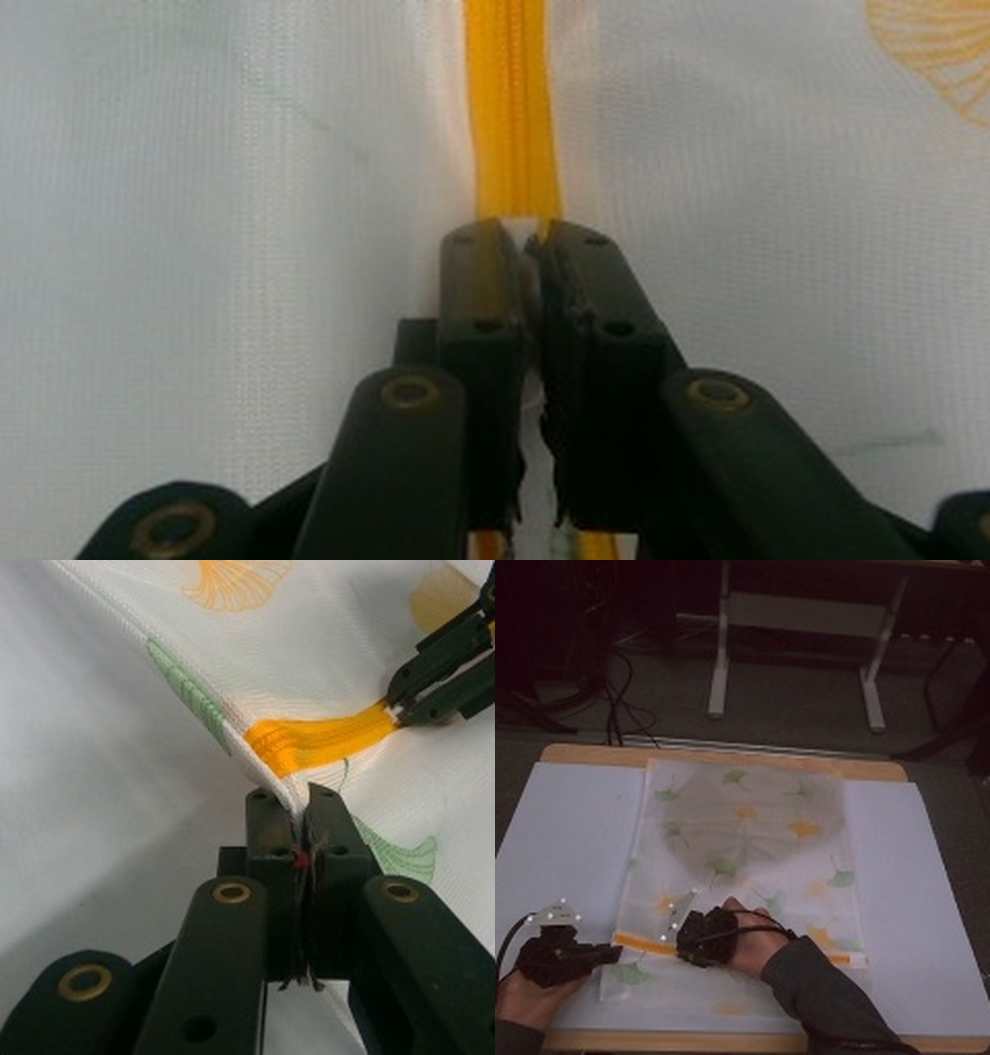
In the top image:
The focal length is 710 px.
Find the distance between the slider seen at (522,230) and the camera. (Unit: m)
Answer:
0.103 metres.
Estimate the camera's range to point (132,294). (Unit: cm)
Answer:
I'd estimate 11.6 centimetres.
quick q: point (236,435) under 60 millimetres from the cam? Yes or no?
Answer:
No
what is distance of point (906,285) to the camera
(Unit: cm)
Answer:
Maybe 12.6 centimetres.
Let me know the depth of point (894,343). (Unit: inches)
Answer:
It's 4.9 inches away.
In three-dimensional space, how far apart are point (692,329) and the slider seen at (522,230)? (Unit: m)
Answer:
About 0.036 metres, straight-line.
